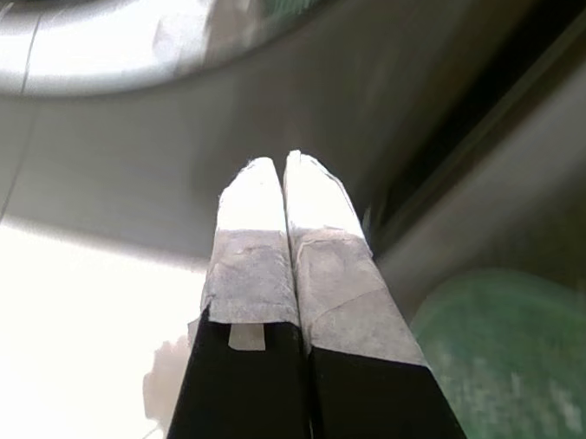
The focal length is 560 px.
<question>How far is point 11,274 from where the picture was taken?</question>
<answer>59.6 cm</answer>
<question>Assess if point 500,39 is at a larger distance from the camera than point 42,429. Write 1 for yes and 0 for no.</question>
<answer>0</answer>
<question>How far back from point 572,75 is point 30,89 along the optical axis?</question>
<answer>5.6 cm</answer>
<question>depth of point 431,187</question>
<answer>45.6 cm</answer>
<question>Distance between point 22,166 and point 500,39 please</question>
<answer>39.7 cm</answer>
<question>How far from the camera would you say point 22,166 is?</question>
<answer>48.0 cm</answer>
